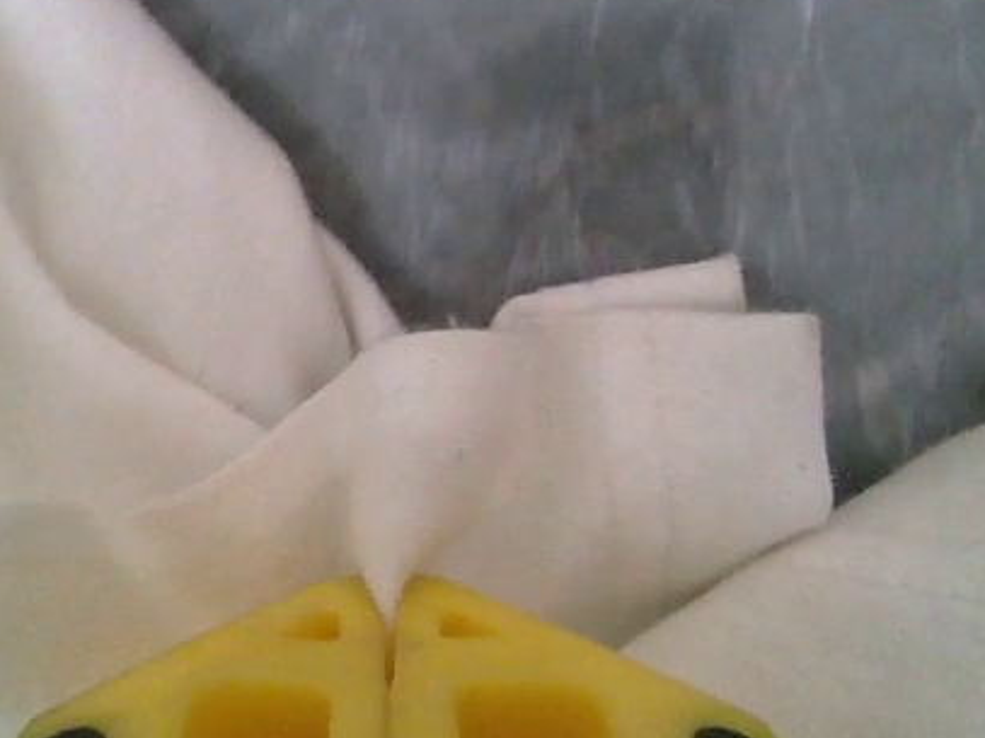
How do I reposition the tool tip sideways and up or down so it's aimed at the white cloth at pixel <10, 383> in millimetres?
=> About 47 mm to the left and 10 mm up.
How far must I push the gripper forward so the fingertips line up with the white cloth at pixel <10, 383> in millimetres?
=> The white cloth at pixel <10, 383> is 28 mm ahead.
